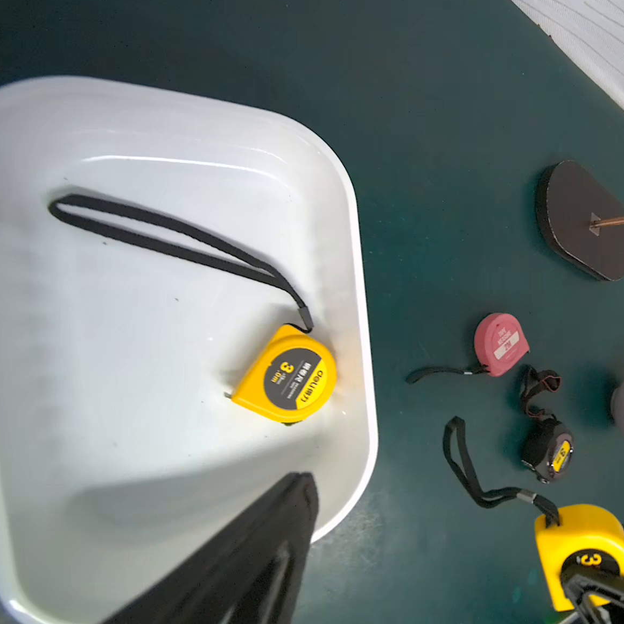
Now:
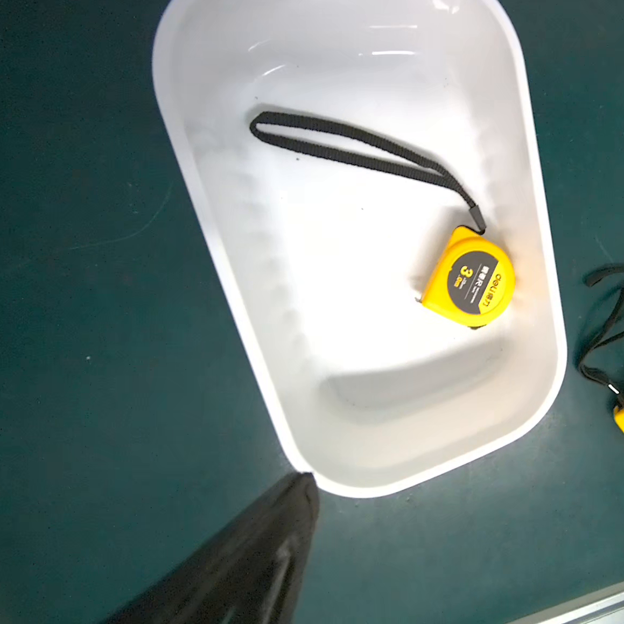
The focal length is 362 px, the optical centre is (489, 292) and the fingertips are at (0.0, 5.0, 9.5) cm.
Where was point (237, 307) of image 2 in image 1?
out of view
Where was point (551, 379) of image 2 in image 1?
[361, 472]
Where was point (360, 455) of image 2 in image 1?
[114, 585]
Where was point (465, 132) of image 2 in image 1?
[302, 242]
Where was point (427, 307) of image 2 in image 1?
[237, 403]
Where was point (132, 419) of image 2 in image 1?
out of view
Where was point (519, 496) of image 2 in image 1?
[323, 616]
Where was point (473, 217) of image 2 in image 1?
[301, 316]
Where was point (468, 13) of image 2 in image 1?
[310, 156]
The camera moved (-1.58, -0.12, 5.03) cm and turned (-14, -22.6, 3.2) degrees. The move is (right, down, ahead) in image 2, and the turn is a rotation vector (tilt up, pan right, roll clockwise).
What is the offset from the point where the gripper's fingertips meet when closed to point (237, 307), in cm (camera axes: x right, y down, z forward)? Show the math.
Same point in image 1: out of view, so can't triangulate
Estimated depth ≈ 16.0 cm
Right of the camera = (x - centre x) * depth / focal length = (237 - 489) * 16.0 / 362 = -11.1 cm
Down from the camera = (y - centre y) * depth / focal length = (307 - 292) * 16.0 / 362 = 0.7 cm
Offset = (right, down, depth) - fingertips = (-11.1, 0.7, 16.0) - (0.0, 5.0, 9.5) = (-11.1, -4.3, 6.5) cm
Between the fingers? no
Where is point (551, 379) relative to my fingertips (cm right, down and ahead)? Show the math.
Same point in image 1: (361, 472)
Lens distortion: small
With the camera's turn undone = (361, 472) rotated by (14, 22.6, -3.2) degrees = (520, 367)
Shift in x = 520 - 551 = -31 px
Pixels from centre = 520 - 489 = 31 px
Depth = (focal length * move right - pixels from centre * move ahead) / shift = (362 * (-1.58) - 31 * 5.03) / (-31) = (-571.96 - 155.93) / (-31) = -727.89 / (-31) = 23.5 cm
Right of the camera ≈ 4.0 cm
Down from the camera ≈ 5.3 cm
Offset = (right, down, depth) - fingertips = (4.0, 5.3, 23.5) - (0.0, 5.0, 9.5) = (4.0, 0.3, 14.0) cm
Between the fingers? no
